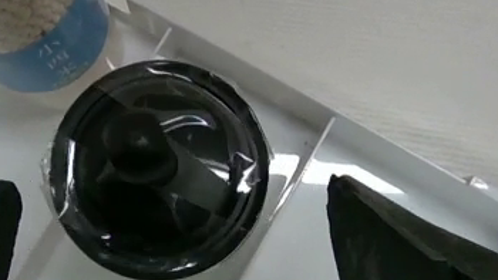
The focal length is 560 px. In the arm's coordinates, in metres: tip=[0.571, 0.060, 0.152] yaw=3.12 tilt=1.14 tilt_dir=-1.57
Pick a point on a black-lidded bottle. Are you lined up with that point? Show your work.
Black-lidded bottle: at (158, 168)
Going straight down, the gripper lands at: (172, 190)
Error right in the picture ≈ -0.003 m
Error up in the picture ≈ 0.006 m
Picture right, in the arm's axes = (cos(yaw), sin(yaw)) = (cos(3.12), sin(3.12)) = (-1.000, 0.022)
Picture up, in the arm's axes = (-sin(yaw), cos(yaw)) = (-0.022, -1.000)
Move = error right * picture right + error up * picture up = -0.003 * (-1.000, 0.022) + 0.006 * (-0.022, -1.000) = (0.003, -0.006) m
New position = tip + move = (0.571, 0.060) + (0.003, -0.006) = (0.574, 0.054) m
Length of the move = sqrt(0.003^2 + (-0.006)^2) = 0.007 m
Lined up (within 0.02 m)? 0.007 < 0.02, so yes
